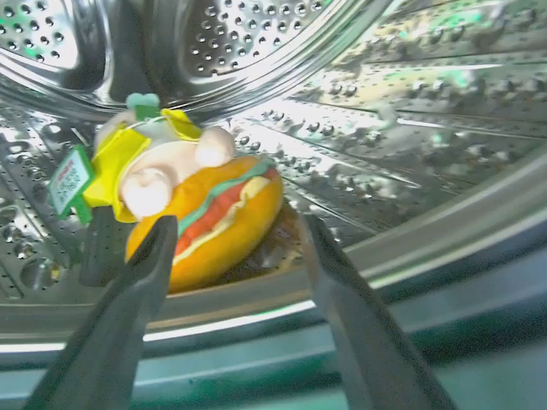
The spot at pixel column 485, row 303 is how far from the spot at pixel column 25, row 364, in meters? 0.188 metres.
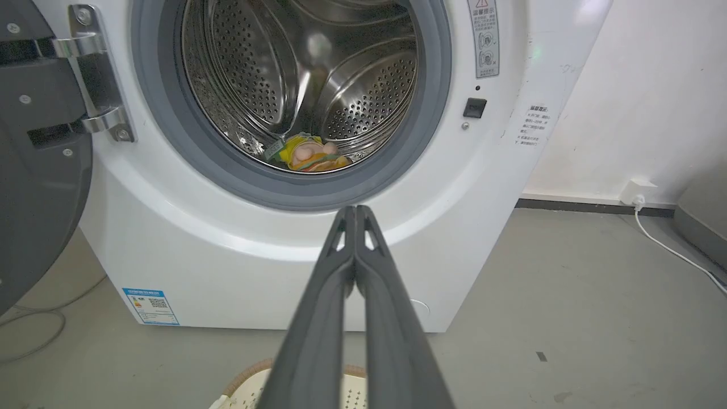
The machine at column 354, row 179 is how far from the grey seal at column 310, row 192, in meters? 0.066 metres.
